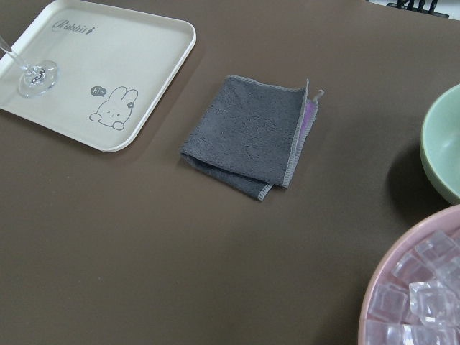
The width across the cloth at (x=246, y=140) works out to 120 mm.
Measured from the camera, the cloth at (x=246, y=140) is 373 mm away.
